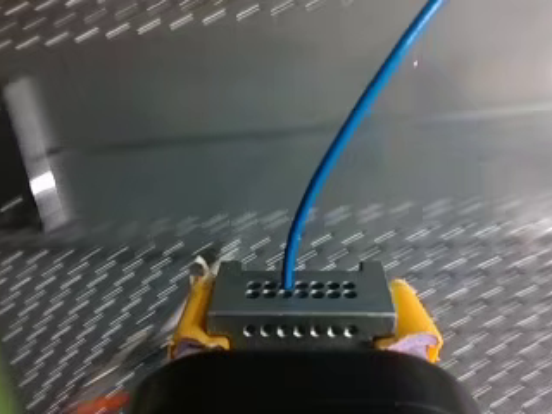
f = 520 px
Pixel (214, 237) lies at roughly 0.339 m from the camera.
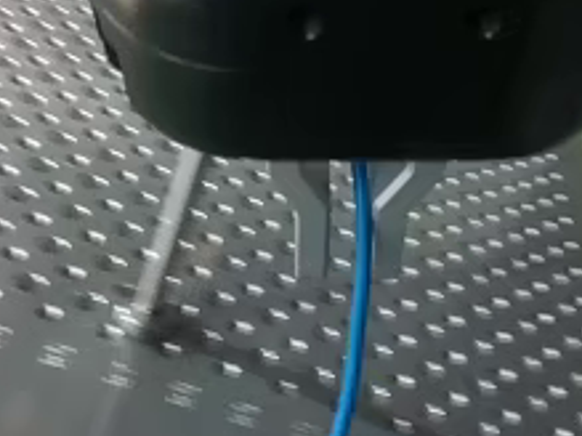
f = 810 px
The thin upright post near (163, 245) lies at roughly 0.240 m from the camera.
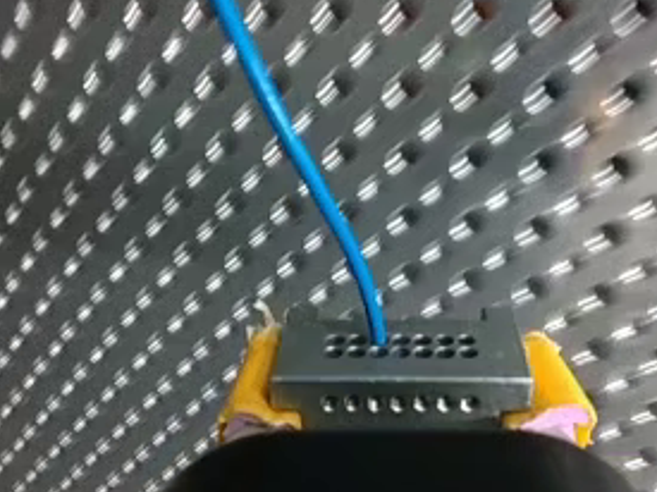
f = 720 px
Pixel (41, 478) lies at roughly 0.357 m from the camera.
